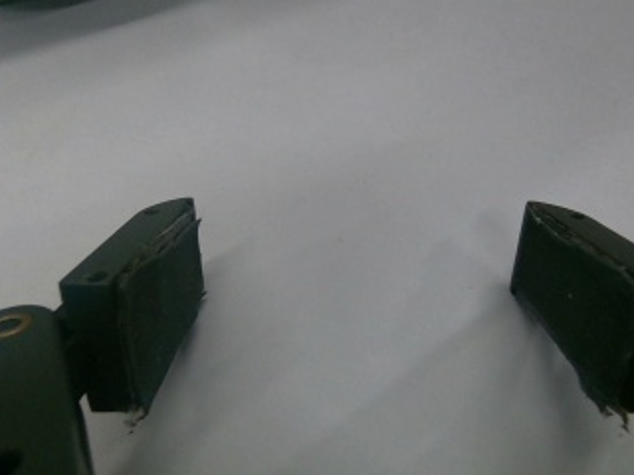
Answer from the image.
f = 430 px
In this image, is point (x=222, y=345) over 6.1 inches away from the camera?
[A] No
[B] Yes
[A] No
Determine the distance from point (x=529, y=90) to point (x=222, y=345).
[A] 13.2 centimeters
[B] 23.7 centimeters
[A] 13.2 centimeters
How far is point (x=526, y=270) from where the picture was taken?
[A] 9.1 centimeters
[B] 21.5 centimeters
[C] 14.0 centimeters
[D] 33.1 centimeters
[A] 9.1 centimeters
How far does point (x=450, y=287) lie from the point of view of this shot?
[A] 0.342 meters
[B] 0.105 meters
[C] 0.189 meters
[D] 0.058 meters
[B] 0.105 meters
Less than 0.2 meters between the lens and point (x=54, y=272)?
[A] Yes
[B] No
[A] Yes
